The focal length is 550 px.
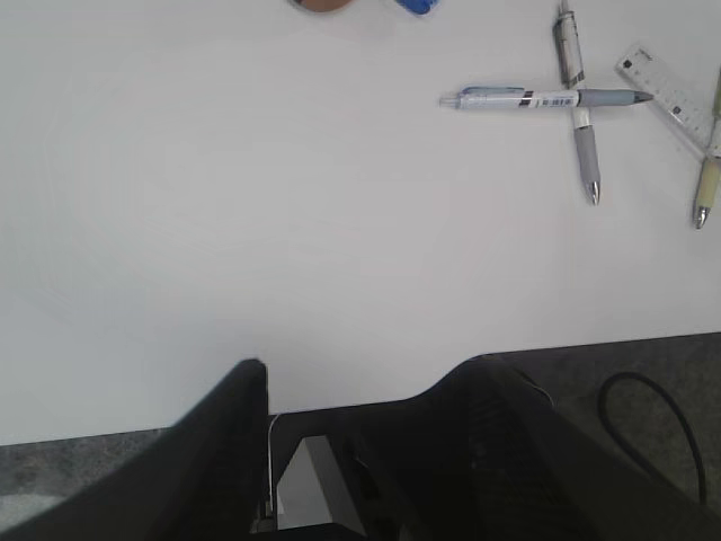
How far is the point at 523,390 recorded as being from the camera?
102 millimetres

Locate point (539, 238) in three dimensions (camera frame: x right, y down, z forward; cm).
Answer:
(12.4, -1.0, 38.8)

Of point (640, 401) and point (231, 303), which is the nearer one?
point (231, 303)

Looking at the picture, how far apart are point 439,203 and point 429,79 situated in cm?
8.5

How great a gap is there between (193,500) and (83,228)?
0.950 ft

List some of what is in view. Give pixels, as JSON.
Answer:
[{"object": "black cable", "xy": [603, 398]}]

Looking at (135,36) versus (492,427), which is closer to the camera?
(492,427)

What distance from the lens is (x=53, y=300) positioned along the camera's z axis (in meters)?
0.317

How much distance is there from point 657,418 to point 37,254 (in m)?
1.426

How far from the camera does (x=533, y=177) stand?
39.1 cm

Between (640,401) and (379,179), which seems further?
(640,401)

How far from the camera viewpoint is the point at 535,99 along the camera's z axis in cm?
37.8

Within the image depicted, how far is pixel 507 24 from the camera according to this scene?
394 mm

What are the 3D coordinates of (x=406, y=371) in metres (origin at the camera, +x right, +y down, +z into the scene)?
(0.029, 0.077, 0.361)

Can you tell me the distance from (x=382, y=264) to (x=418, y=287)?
29 mm

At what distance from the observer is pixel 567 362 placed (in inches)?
51.04

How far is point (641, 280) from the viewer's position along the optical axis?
0.405 meters

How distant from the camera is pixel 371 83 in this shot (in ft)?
1.205
